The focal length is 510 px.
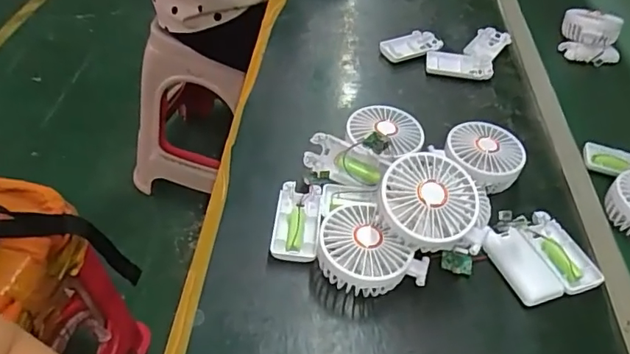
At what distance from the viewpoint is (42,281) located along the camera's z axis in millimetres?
644

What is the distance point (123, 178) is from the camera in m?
1.476

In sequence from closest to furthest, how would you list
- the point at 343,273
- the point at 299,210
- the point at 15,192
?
the point at 343,273 < the point at 299,210 < the point at 15,192

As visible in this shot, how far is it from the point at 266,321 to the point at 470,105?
422 mm

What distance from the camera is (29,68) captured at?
5.420ft

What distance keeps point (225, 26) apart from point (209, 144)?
566mm

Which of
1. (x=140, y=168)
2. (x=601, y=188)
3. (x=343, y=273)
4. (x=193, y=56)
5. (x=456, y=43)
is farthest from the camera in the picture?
(x=140, y=168)

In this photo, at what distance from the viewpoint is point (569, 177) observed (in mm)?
610

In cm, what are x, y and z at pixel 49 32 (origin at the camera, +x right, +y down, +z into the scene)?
(-86.1, -46.9, 168.1)

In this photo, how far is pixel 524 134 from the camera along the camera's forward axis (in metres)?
0.660

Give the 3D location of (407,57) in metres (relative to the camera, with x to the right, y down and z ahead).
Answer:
(0.137, -0.178, 0.754)

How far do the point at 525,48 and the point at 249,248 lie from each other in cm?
90.9

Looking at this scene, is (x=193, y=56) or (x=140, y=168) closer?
(x=193, y=56)

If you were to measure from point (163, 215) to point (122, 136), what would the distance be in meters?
0.350

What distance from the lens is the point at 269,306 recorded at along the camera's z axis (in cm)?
46.3

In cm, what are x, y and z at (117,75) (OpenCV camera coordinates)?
(-59.9, -30.9, 156.7)

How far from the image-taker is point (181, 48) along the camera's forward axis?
3.657 feet

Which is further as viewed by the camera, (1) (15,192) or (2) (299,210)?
(1) (15,192)

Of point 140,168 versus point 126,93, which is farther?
point 126,93

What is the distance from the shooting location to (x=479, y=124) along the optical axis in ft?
1.989

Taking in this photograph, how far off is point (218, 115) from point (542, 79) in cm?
91.0

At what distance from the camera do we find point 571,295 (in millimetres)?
488

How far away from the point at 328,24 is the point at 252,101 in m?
0.222
